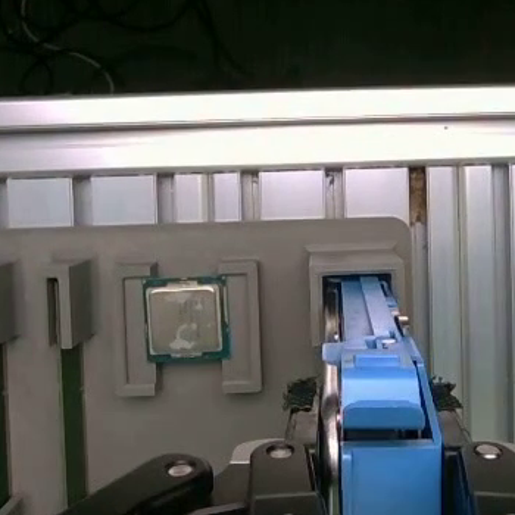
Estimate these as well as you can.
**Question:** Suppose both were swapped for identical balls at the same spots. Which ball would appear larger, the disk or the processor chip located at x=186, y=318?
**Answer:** the disk

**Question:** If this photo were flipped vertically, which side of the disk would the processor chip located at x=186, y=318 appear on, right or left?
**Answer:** left

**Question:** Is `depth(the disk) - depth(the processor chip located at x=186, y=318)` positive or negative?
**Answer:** negative

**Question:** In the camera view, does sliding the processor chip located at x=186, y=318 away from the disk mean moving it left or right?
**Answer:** left

